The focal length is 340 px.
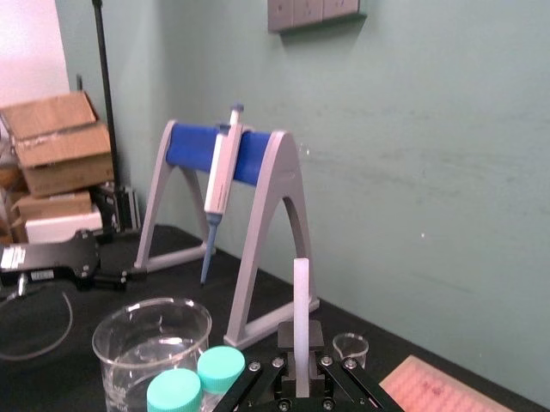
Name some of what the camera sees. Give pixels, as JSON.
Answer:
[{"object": "rod", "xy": [302, 301]}]

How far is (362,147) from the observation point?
2.459ft

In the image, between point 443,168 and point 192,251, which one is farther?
point 192,251

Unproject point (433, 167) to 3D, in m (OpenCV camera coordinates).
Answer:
(0.298, -0.084, 0.648)

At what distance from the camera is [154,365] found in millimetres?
242

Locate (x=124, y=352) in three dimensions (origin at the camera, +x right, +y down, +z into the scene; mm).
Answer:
(-138, 127, 302)

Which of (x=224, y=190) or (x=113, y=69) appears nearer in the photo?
(x=224, y=190)

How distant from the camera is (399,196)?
71.0 centimetres

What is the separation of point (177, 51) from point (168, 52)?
0.068 metres

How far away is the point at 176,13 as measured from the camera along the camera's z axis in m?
1.156

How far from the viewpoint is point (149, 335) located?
32.1 cm

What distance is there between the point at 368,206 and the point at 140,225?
4.426 feet

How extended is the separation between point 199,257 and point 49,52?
7.420 feet

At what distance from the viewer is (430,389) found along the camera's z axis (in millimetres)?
315

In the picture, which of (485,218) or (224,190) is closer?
(224,190)

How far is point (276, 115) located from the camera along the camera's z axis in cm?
91.6

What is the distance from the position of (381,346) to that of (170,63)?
3.966ft

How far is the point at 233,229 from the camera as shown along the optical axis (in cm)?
115.4
